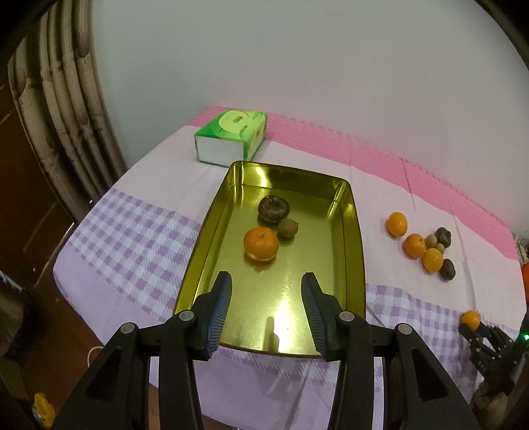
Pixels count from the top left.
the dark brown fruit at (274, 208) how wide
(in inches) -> Just about 1.6 inches.
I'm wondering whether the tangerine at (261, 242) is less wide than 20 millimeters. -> No.
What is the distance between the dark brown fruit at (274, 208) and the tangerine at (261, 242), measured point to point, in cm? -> They're about 6.3 centimeters apart.
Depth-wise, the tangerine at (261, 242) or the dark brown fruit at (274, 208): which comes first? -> It looks like the tangerine is nearer.
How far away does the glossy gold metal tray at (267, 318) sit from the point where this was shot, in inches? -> Estimated at 8.1 inches.
